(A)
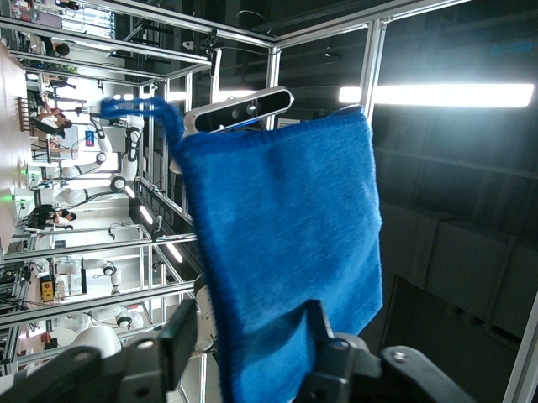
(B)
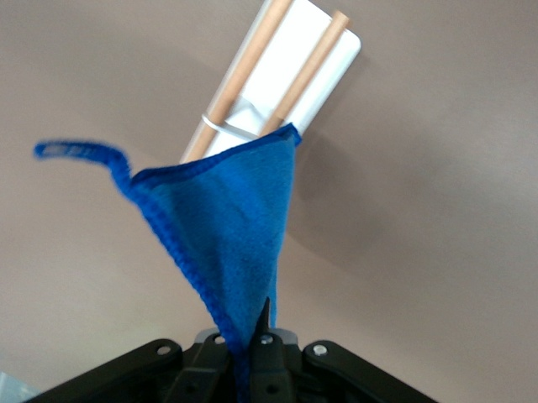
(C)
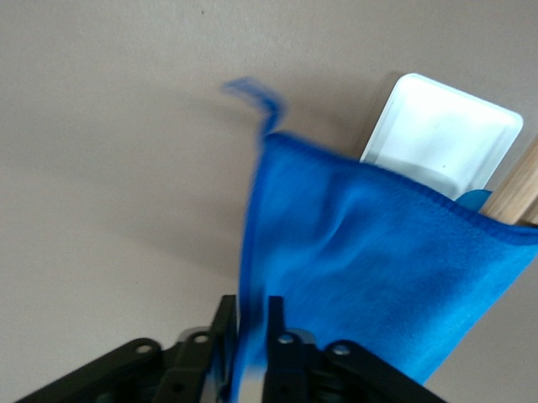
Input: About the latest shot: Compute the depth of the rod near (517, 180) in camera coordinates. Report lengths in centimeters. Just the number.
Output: 19.2
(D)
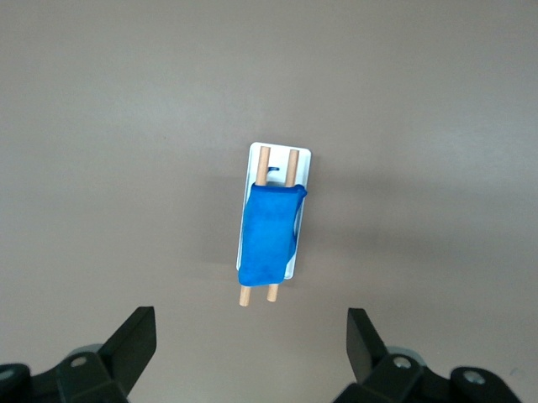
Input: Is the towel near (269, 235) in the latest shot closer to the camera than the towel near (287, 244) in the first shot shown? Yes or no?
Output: no
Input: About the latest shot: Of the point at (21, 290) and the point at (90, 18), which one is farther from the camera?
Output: point at (21, 290)
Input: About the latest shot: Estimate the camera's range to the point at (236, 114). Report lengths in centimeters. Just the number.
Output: 57.7
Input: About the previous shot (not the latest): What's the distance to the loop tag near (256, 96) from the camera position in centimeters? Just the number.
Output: 27.1
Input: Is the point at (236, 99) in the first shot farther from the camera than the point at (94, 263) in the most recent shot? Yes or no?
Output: no
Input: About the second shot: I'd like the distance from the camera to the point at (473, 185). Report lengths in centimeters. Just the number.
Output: 38.9
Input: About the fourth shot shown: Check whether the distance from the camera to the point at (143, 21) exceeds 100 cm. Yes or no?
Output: no
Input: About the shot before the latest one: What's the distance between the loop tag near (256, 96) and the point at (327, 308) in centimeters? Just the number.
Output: 17.6
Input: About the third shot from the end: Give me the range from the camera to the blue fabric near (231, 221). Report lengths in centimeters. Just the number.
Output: 13.7
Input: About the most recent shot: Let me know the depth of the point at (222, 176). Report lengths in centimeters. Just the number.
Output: 59.6
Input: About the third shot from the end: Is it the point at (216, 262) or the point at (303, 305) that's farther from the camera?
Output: point at (303, 305)
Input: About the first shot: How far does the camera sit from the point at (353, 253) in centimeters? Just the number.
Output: 17.2
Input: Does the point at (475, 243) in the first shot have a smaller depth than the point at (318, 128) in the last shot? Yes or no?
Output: no
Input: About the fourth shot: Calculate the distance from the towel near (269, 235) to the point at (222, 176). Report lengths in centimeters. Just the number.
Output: 17.5
